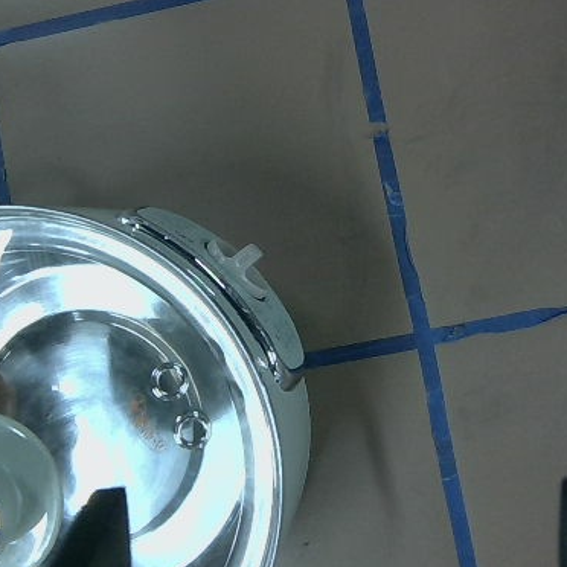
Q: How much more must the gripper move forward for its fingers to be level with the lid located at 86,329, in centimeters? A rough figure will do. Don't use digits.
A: twenty-four centimetres
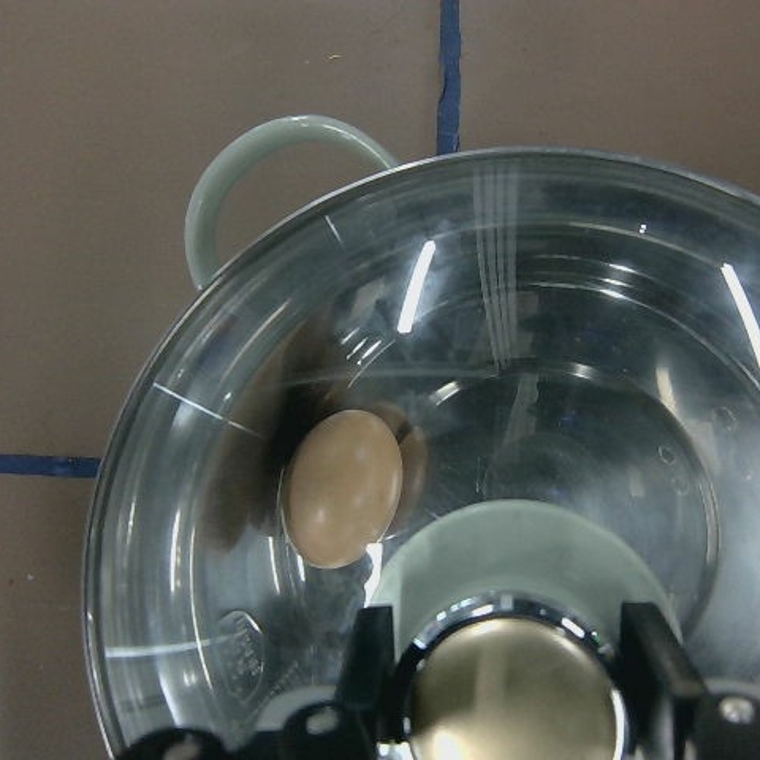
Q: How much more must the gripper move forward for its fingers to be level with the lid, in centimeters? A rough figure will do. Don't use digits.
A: nine centimetres
